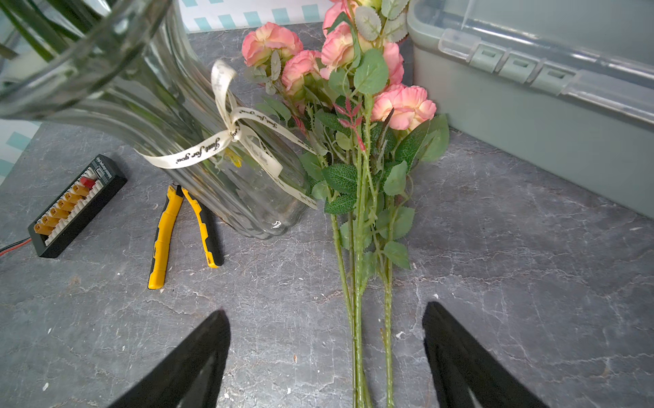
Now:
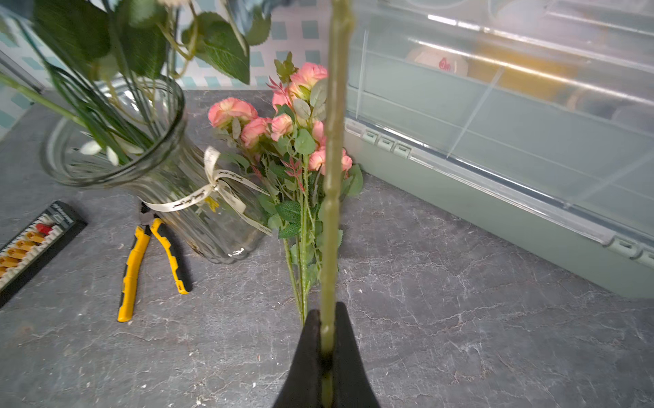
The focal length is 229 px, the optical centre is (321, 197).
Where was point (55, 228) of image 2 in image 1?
[98, 183]
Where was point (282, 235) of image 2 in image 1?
[330, 209]
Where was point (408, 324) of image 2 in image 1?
[511, 357]
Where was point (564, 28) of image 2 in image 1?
out of view
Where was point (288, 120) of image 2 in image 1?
[346, 43]
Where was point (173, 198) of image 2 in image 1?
[176, 149]
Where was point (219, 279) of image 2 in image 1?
[253, 255]
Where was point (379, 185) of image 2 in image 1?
[471, 147]
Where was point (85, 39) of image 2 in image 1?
out of view
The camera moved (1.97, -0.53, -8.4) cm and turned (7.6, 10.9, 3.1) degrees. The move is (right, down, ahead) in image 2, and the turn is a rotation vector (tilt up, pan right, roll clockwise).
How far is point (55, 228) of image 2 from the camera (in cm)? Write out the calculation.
Same point in image 1: (98, 183)
Lens distortion: small
With the camera's turn undone = (98, 183) rotated by (-7.6, -10.9, -3.1) degrees = (-9, 230)
Disparity in x = -9 - 55 = -64 px
Pixels from centre = -9 - 321 = -330 px
Depth = (focal length · move right - pixels from centre · move ahead) / disparity = (229 · 1.97 - (-330) · (-8.4)) / (-64) = (451.13 - 2772) / (-64) = -2320.87 / (-64) = 36.3 cm
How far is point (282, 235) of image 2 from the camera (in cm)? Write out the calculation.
Same point in image 1: (330, 209)
Lens distortion: small
With the camera's turn undone = (330, 209) rotated by (-7.6, -10.9, -3.1) degrees = (287, 241)
Disparity in y = 241 - 235 = 6 px, too small to triangulate
Estimated depth ≈ 29.9 cm
